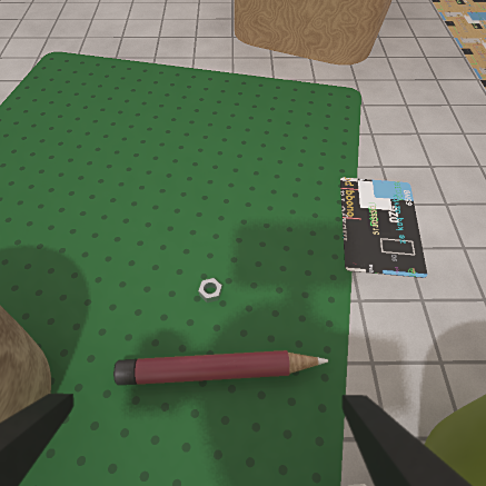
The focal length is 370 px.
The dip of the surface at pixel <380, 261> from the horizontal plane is 0°.
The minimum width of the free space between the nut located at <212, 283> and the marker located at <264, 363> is 1.4 in.
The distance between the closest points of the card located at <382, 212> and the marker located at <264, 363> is 2.6 in.
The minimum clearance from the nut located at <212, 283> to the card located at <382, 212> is 3.3 in.
